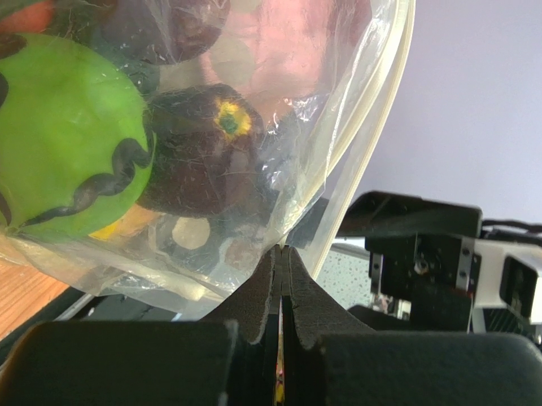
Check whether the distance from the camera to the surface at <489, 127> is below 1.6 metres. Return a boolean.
true
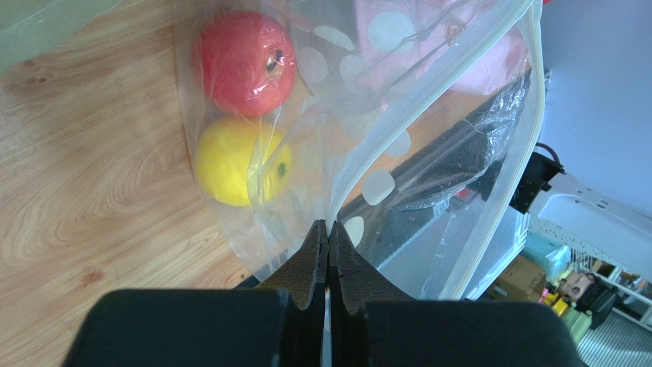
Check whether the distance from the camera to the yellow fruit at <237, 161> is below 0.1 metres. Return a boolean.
false
